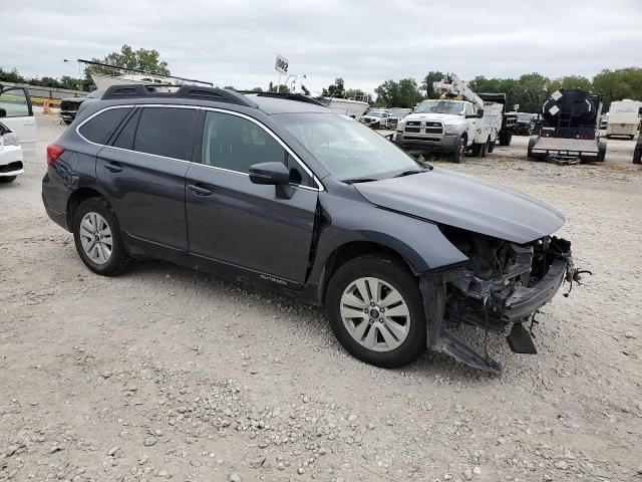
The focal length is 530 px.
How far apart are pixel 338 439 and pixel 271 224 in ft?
5.15

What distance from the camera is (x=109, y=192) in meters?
4.68

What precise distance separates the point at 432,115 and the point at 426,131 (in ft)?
2.49

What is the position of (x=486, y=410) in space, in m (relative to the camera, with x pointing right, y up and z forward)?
(0.98, -1.01, 3.13)

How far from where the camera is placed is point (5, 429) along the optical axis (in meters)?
2.83

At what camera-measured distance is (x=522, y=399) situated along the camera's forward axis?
3254mm

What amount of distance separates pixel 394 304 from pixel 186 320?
1748 millimetres

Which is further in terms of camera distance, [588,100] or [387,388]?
[588,100]

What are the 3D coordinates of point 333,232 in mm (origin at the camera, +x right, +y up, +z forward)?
(84, 57, 3531)

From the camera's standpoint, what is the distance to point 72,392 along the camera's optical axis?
3182 millimetres

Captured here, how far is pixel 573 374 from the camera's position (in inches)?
140

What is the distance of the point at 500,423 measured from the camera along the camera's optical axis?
3.02m

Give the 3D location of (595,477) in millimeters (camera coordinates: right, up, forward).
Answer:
(1360, -1171, 2613)

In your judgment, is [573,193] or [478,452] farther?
[573,193]

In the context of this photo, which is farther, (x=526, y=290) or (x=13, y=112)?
(x=13, y=112)

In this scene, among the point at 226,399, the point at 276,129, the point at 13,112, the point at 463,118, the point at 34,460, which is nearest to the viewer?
the point at 34,460

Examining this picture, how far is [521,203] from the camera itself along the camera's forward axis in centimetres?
385

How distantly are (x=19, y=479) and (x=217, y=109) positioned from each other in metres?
2.84

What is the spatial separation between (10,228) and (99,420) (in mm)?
4666

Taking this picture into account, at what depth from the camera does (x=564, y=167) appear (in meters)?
17.2

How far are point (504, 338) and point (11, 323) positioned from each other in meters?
3.75

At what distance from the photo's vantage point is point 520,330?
11.3 ft

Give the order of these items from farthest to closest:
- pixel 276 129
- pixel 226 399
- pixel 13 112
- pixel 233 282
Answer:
1. pixel 13 112
2. pixel 233 282
3. pixel 276 129
4. pixel 226 399
